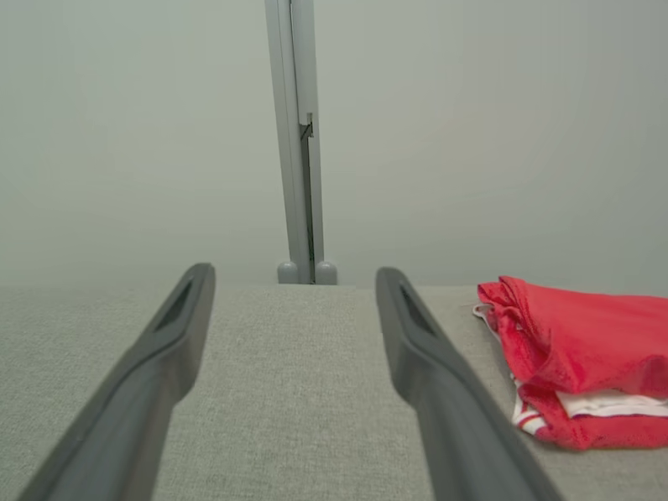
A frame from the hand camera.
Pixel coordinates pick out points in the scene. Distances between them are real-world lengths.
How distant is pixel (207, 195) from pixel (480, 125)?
About 45.5 cm
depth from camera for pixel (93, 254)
About 78.6 cm
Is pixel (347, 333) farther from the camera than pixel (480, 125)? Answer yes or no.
No
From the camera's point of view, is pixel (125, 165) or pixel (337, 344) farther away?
Pixel (125, 165)
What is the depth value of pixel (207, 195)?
About 70.9 cm
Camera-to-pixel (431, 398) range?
About 7.5 cm
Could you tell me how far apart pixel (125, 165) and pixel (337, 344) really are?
About 55.8 cm
